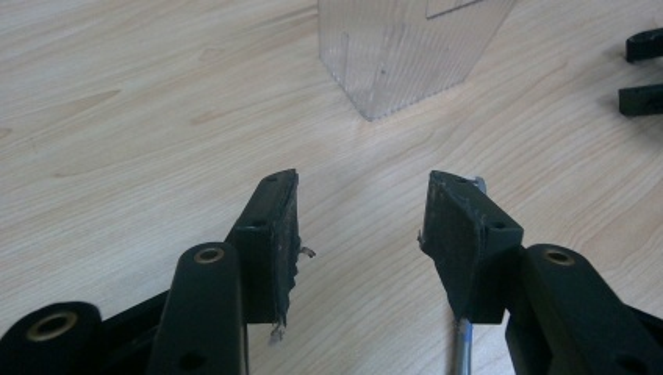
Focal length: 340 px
For this image, determine the depth of point (469,21). In m, please.
=> approximately 0.204 metres
What's the depth to the toothbrush @ (463,344)? In m, please.
=> approximately 0.183 metres
Camera-to-container @ (407,55) range? In m, please.
=> approximately 0.202 metres
Please tell me the depth of point (477,147) as seen from the camera. In m, please.
=> approximately 0.251 metres
